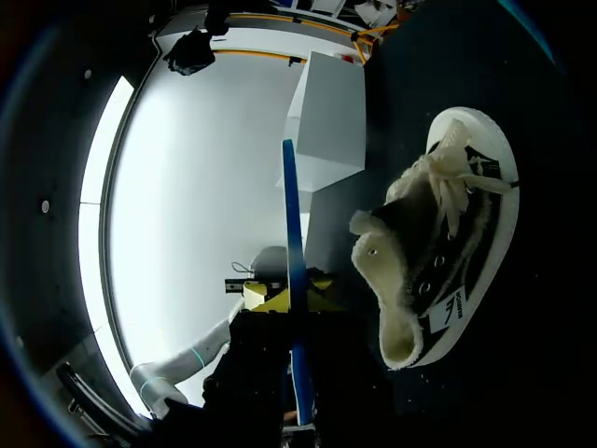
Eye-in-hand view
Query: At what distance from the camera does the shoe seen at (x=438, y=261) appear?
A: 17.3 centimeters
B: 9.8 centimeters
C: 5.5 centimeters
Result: B
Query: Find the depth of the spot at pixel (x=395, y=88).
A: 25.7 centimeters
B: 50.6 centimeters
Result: A
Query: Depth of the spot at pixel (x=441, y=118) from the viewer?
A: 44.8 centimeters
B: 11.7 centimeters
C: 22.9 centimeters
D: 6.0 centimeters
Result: B
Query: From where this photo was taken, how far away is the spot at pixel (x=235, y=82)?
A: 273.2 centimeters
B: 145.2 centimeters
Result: B
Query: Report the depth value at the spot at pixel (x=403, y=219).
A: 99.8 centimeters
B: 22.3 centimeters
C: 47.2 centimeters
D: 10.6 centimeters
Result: D
